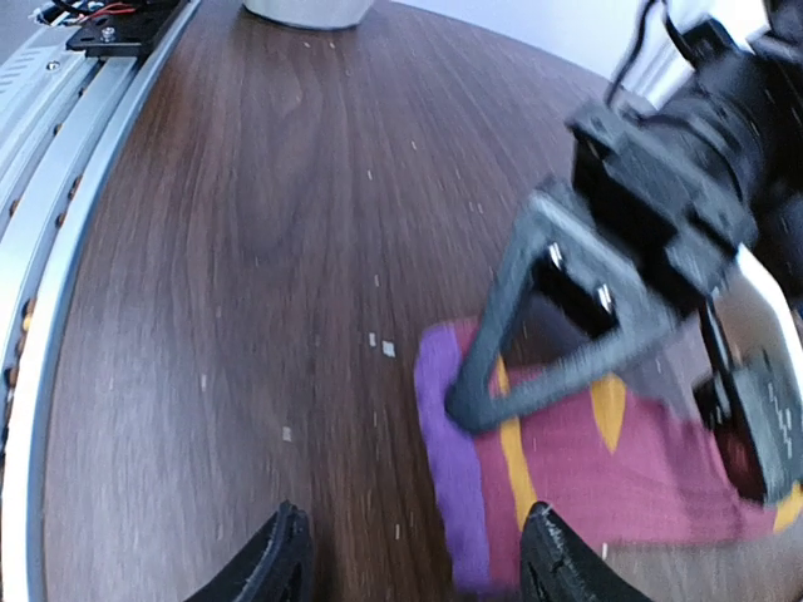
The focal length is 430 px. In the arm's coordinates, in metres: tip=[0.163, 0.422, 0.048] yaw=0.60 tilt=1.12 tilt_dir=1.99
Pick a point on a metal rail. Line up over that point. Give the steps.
Metal rail: pixel (48, 225)
Spot straight below the gripper: (373, 540)
Error right in the image ≈ -0.153 m
Error up in the image ≈ 0.095 m
Image right, in the arm's axes = (cos(yaw), sin(yaw)) = (cos(0.60), sin(0.60)) = (0.825, 0.565)
Image up, in the arm's axes = (-sin(yaw), cos(yaw)) = (-0.565, 0.825)
Move = error right × image right + error up × image up = -0.153 × (0.825, 0.565) + 0.095 × (-0.565, 0.825) = (-0.180, -0.008) m
Goal = tip + move = (0.163, 0.422) + (-0.180, -0.008) = (-0.017, 0.414) m
Length of the move = √((-0.180)² + (-0.008)²) = 0.180 m
Lined up to begin with (within 0.02 m)? 0.180 ≥ 0.02, so no
